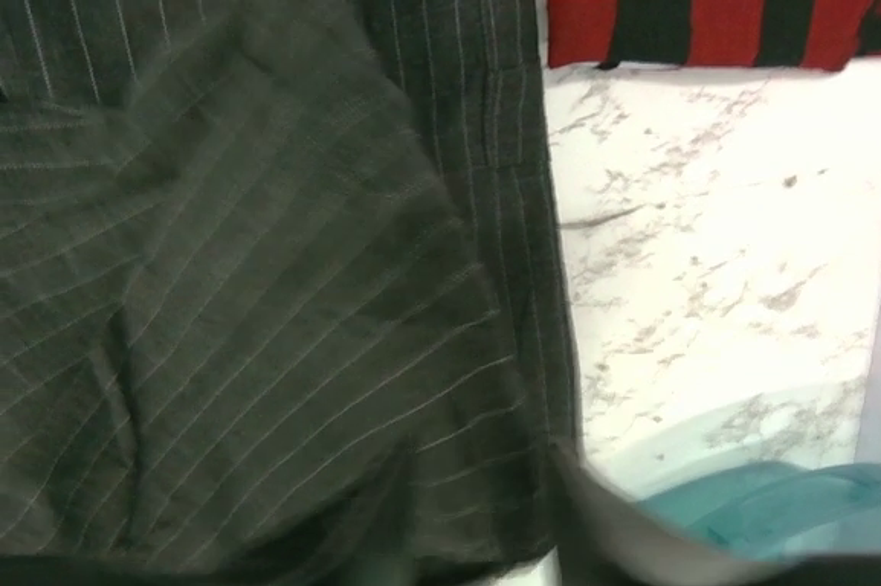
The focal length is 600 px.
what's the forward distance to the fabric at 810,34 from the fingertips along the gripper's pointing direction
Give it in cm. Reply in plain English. The axial distance from the jaws to the fabric at 810,34 is 21.2 cm.
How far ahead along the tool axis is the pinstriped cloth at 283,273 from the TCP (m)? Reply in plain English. In the pointing direction, the distance still to close between the jaws and the pinstriped cloth at 283,273 is 0.071 m.
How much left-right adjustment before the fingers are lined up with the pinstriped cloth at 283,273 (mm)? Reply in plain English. The lateral shift required before the jaws line up with the pinstriped cloth at 283,273 is 65 mm to the left.
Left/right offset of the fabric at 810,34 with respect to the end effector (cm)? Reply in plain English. I need to move sideways to line up with the fabric at 810,34, and the move is 15.3 cm to the right.
